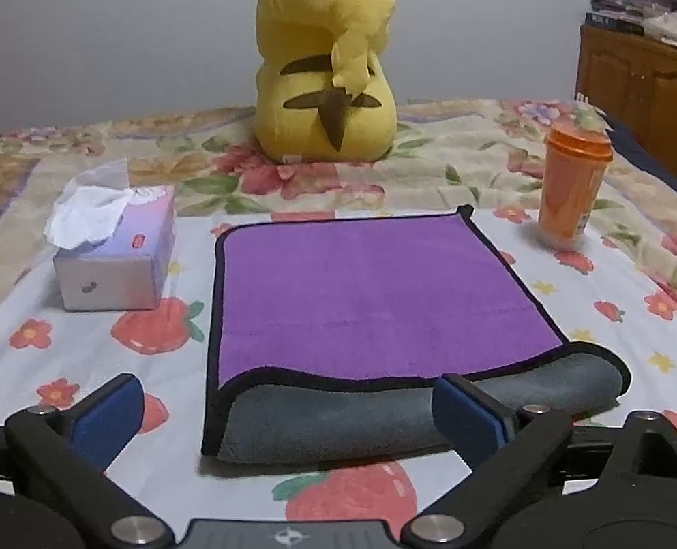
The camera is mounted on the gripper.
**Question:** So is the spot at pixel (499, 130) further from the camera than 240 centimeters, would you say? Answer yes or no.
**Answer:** no

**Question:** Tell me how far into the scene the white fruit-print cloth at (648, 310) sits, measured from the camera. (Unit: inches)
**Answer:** 17.9 inches

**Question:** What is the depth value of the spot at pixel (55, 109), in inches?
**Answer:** 60.8 inches

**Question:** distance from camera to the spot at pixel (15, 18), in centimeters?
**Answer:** 132.7 centimeters

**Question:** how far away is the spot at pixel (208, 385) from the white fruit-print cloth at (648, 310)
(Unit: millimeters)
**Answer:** 429 millimeters

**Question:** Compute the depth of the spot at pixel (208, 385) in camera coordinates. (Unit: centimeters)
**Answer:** 34.2 centimeters

